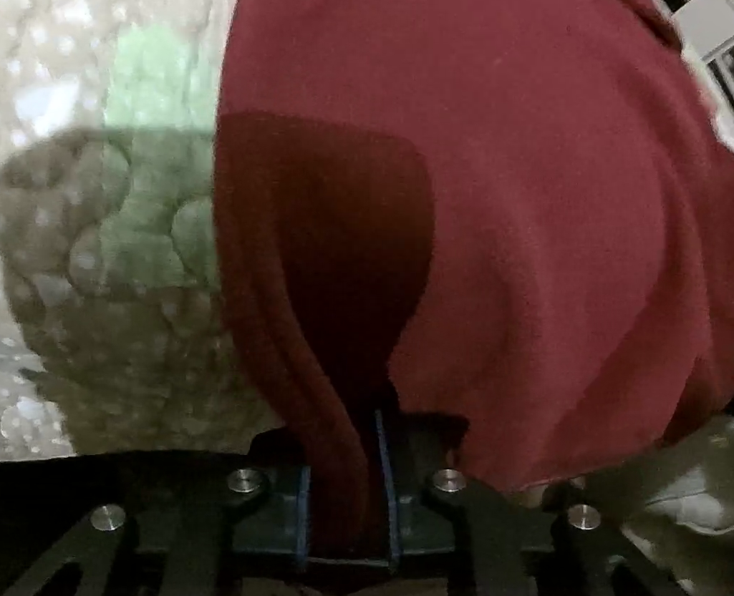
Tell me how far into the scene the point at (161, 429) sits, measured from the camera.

It's 110 mm away.

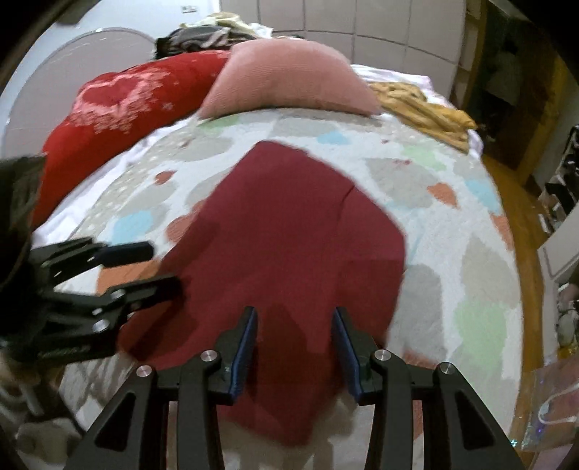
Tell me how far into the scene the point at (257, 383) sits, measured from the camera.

It's 134 mm away.

